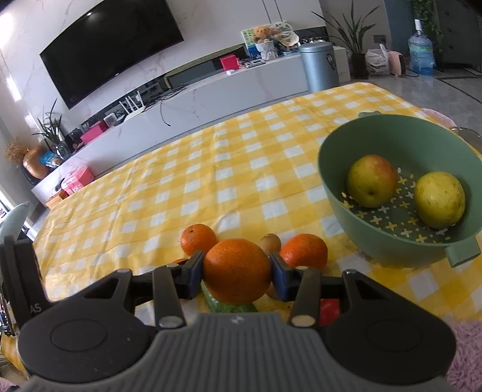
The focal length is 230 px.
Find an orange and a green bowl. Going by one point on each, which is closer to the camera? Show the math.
Orange: pixel (236, 267), depth ≈ 11.2 cm
Green bowl: pixel (417, 147), depth ≈ 21.5 cm
Compare the depths: 11.2 < 21.5
Closer to the camera: orange
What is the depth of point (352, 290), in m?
0.070
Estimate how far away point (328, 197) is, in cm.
18.0
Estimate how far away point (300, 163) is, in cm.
33.9
